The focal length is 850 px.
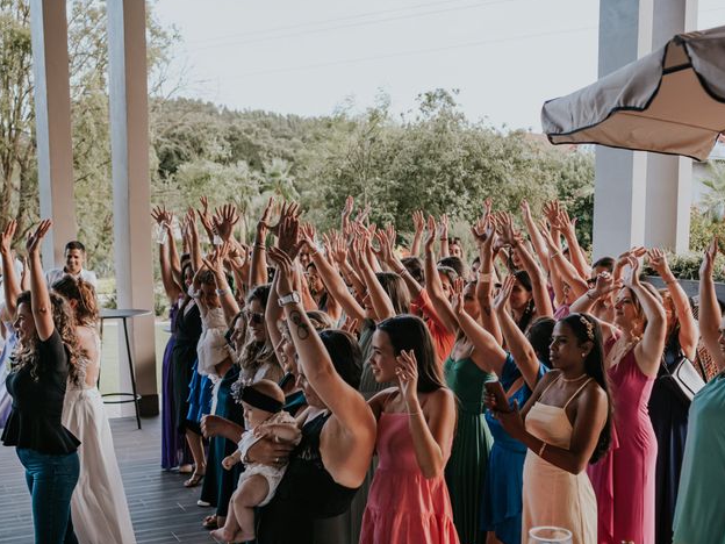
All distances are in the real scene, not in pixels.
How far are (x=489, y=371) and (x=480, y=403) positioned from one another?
25 centimetres

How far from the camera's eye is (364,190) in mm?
22716

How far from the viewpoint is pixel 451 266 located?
6.15 meters

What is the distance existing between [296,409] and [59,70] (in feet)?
22.1

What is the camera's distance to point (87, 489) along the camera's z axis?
472cm

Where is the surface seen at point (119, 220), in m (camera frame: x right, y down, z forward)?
(-2.57, -0.55, 8.97)

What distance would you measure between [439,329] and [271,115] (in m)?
27.5

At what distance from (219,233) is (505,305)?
80.5 inches

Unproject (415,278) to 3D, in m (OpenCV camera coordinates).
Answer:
(0.36, 0.04, 5.72)

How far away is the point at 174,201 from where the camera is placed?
24981 millimetres

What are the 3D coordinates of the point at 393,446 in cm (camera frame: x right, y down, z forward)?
(11, 63, 304)

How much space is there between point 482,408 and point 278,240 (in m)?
1.84

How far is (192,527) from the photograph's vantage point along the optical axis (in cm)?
571

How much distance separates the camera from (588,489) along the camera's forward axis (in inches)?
134

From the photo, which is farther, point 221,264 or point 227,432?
point 221,264

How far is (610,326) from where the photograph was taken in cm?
457

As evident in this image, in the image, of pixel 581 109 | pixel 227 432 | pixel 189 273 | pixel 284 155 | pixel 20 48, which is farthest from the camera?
pixel 284 155

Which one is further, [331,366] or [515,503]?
[515,503]

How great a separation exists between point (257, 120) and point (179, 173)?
6.10 m

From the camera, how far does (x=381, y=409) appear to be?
3.16 meters

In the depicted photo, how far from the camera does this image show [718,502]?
3.57 m

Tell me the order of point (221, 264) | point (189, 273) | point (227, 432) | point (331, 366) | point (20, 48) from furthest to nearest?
point (20, 48)
point (189, 273)
point (221, 264)
point (227, 432)
point (331, 366)

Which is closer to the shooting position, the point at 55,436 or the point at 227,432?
the point at 227,432
